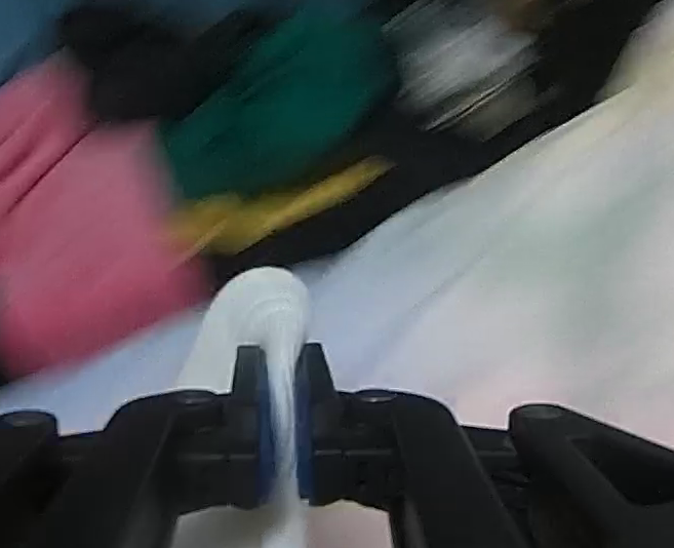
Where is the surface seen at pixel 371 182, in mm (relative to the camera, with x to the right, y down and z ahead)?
(40, -104, 861)

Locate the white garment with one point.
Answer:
[261,308]

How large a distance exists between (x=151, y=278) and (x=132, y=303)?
0.115ft

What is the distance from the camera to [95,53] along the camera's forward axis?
3.552 feet

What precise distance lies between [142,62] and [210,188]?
288 mm

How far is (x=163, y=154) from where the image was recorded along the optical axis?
0.94 metres

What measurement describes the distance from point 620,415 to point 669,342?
48 millimetres

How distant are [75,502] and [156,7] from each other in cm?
114.7

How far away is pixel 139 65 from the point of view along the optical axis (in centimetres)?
102.1

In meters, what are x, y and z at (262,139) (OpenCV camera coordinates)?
(-0.086, -0.155, 0.867)

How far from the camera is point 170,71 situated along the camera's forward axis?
98.4 cm

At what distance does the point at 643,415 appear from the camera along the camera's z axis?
0.29 m

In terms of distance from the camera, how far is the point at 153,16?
42.63 inches

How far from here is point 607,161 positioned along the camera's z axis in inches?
17.03

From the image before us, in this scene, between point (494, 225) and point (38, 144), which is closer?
point (494, 225)

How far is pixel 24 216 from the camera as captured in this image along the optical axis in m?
0.94

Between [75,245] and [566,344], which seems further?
[75,245]
